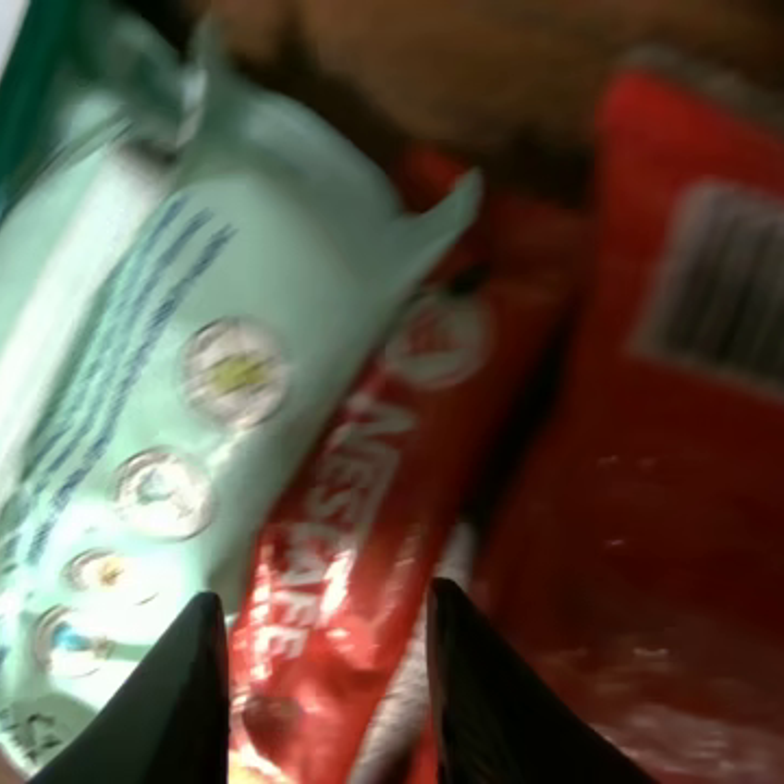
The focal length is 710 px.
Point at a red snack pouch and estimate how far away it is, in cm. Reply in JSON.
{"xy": [386, 532], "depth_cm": 9.7}
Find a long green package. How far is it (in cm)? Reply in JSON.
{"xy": [212, 249], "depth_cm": 8.5}
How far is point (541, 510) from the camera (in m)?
0.08
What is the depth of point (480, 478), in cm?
9.4
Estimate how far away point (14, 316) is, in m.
0.09
